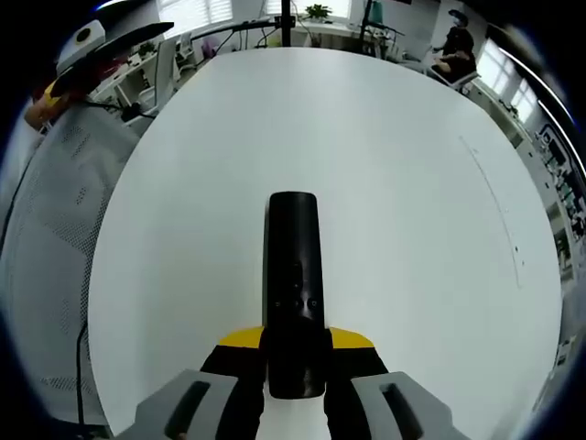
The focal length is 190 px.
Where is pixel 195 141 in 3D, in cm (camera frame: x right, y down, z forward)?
(-12.4, -11.6, 19.8)

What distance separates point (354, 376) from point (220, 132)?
0.857 ft

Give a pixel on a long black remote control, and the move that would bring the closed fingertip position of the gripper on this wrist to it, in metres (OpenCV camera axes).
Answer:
(292, 275), offset (-0.013, -0.030, -0.009)

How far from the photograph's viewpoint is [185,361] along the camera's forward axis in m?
0.112

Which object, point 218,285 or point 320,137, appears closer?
point 218,285

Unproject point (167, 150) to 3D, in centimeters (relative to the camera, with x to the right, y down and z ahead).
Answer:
(-16.7, -10.9, 19.4)

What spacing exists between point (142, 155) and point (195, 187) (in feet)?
0.455

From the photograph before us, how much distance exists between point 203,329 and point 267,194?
4.94 inches

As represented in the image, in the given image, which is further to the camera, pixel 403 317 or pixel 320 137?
pixel 320 137

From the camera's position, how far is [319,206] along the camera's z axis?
0.537 feet

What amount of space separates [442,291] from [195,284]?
0.714ft

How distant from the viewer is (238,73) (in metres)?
0.287

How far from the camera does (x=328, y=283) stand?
14.0 centimetres

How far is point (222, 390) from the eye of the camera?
4.7cm

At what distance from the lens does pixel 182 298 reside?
0.432 feet

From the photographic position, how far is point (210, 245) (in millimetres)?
149

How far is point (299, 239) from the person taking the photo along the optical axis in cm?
12.6

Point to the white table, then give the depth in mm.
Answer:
(412, 183), 178 mm

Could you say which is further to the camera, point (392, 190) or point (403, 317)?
point (392, 190)
